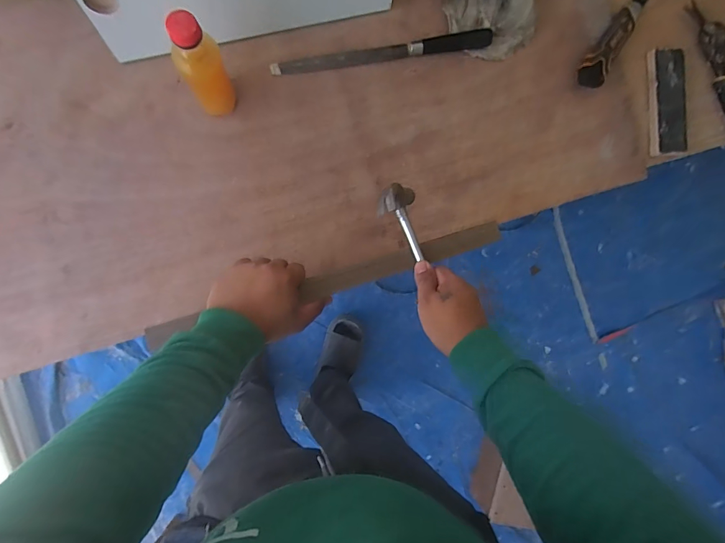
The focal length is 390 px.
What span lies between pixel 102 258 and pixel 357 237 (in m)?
0.351

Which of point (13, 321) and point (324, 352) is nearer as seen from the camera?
point (13, 321)

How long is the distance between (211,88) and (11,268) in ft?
1.170

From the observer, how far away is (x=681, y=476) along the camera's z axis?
1396 millimetres

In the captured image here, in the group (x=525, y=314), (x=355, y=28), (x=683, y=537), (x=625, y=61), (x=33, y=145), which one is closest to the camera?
(x=683, y=537)

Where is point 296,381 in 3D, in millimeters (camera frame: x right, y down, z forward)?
(-199, 331, 1166)

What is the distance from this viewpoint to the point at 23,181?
19.76 inches

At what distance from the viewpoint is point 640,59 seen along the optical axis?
66.2 centimetres

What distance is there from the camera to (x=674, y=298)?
139.6cm

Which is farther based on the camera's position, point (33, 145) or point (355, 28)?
point (355, 28)

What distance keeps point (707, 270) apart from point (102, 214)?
1.883m

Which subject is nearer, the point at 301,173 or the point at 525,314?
the point at 301,173

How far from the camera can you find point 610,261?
1.352m

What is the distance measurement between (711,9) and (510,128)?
0.437m

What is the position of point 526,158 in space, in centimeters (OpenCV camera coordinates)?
(26.5, -18.2, 62.6)

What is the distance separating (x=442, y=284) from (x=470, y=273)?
89.6 cm

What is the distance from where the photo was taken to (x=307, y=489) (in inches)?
12.91

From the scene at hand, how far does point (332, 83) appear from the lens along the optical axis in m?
0.569

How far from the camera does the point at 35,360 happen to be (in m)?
0.514

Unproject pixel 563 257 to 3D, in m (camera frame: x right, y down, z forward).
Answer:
(0.689, -0.048, 1.335)

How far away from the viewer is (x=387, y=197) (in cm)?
44.8

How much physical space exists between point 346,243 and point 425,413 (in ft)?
2.832

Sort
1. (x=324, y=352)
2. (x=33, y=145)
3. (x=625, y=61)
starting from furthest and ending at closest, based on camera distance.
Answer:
(x=324, y=352)
(x=625, y=61)
(x=33, y=145)
